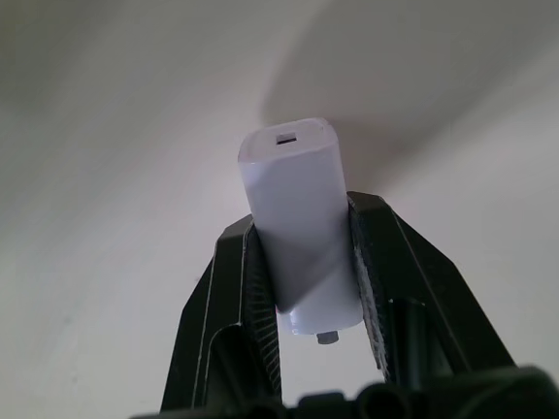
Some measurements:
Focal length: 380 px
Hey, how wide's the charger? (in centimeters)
1.9 centimeters
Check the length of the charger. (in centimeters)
5.0 centimeters
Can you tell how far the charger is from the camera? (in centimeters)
8.0 centimeters
